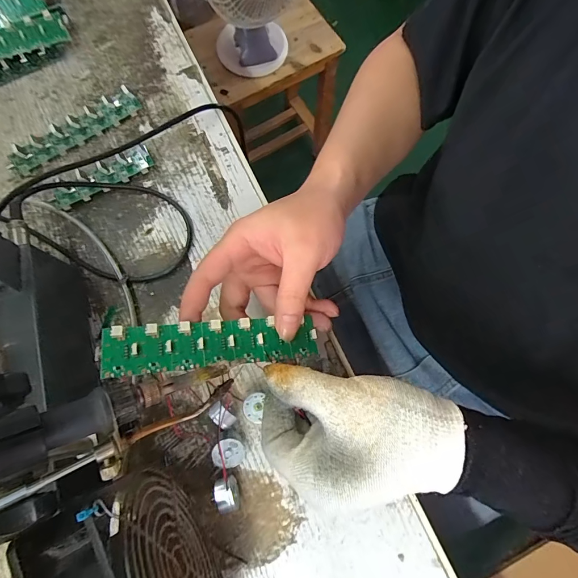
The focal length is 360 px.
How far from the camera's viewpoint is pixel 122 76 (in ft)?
1.23

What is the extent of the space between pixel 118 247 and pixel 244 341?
171 mm

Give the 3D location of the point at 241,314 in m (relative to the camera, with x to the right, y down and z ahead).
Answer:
(-0.036, 0.019, 0.267)

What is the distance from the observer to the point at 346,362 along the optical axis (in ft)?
0.98

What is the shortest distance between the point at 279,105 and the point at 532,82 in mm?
934

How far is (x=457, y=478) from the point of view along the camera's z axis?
19.7 centimetres

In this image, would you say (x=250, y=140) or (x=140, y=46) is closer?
(x=140, y=46)

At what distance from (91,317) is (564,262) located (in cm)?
37.4

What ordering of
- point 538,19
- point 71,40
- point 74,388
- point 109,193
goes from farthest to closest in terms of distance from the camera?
point 71,40
point 109,193
point 74,388
point 538,19

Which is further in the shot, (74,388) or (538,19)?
(74,388)

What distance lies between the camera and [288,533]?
26.9cm

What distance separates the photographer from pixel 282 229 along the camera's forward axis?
24.2 cm

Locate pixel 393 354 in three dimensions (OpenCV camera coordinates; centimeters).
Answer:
(12.1, 7.6, 41.4)

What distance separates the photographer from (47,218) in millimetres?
336

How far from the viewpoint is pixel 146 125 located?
36.0cm

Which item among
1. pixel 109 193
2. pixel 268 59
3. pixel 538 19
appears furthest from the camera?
pixel 268 59

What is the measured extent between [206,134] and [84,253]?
163 millimetres

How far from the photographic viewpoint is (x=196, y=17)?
38.14 inches

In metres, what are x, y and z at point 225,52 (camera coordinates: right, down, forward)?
(-0.134, -0.499, 0.756)

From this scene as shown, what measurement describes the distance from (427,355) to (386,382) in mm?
233

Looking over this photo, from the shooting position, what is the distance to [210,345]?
0.776 ft

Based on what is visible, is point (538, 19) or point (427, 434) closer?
point (427, 434)
